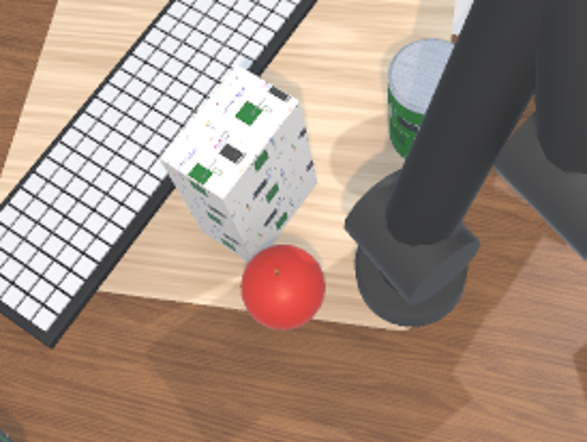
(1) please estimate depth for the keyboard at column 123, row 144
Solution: approx. 856 millimeters
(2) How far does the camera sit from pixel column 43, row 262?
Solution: approx. 817 millimeters
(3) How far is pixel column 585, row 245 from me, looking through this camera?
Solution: approx. 524 millimeters
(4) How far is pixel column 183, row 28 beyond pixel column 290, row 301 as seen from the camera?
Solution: approx. 163 millimeters
